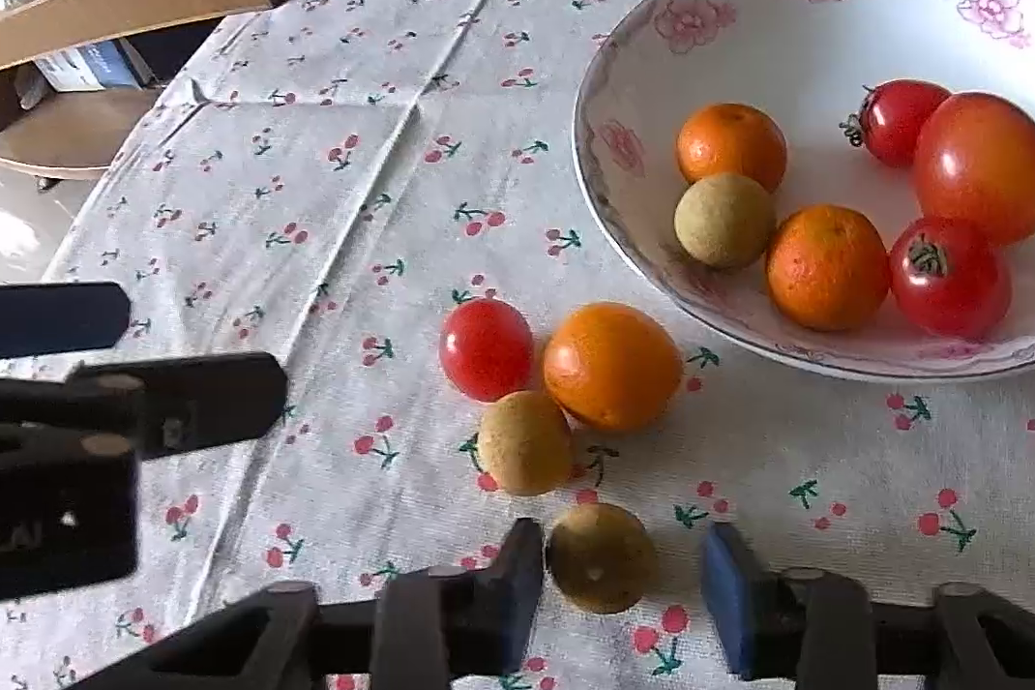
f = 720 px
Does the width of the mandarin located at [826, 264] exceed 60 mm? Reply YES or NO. NO
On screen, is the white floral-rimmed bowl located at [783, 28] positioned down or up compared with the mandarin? up
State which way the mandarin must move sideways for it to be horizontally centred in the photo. left
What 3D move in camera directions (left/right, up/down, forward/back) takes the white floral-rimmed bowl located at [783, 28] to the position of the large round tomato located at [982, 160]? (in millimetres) right 33 mm, then down 71 mm, then back 76 mm
